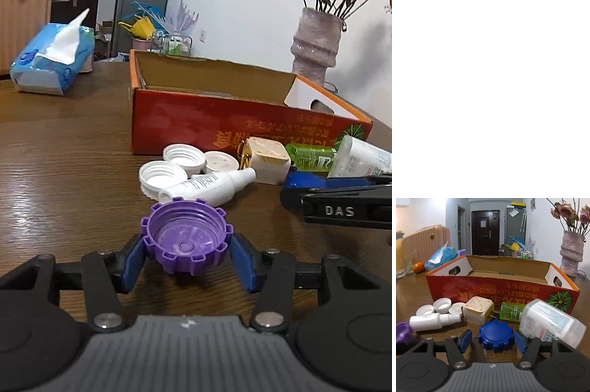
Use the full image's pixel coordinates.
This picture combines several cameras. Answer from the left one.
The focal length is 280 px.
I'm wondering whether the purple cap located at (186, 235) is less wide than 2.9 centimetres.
no

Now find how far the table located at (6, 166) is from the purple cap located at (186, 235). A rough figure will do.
~20 centimetres

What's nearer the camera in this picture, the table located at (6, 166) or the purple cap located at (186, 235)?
the purple cap

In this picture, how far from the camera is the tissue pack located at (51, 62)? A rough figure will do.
~35 centimetres

